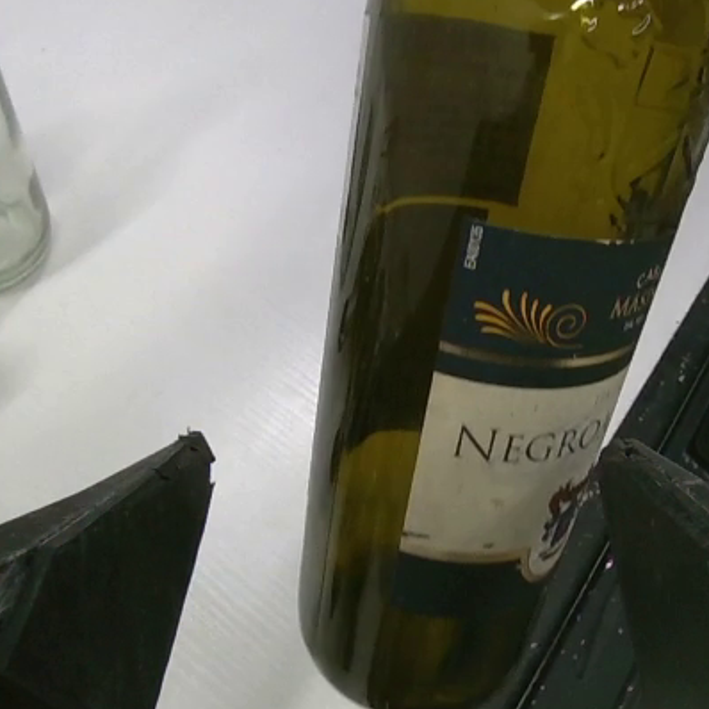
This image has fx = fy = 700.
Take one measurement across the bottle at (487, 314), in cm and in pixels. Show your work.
Real span ~ 6.5 cm
Opposite edges: (332, 294), (638, 334)
Apparent span = sqrt((638 - 332)**2 + (334 - 294)**2) = 309 px
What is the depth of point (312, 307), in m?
0.426
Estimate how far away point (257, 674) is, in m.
0.334
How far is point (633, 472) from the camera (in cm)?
12.6
